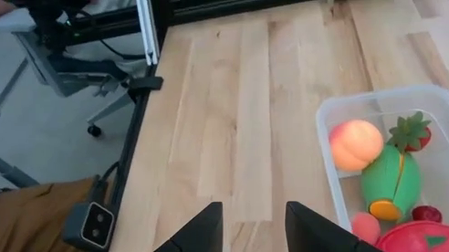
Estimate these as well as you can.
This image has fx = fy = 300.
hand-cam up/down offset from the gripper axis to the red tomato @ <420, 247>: down 9 cm
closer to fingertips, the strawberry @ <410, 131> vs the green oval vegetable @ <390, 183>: the green oval vegetable
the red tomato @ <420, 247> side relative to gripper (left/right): right
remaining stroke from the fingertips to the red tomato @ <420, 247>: 10 cm
